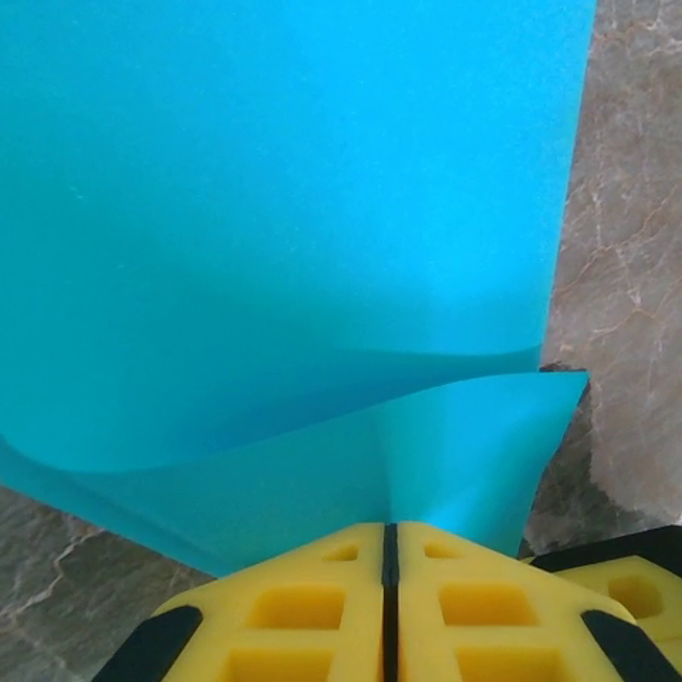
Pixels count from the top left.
**Question:** Are my finger tips less than 3 centimetres off from the paper seen at column 249, row 235? True or false?
**Answer:** False.

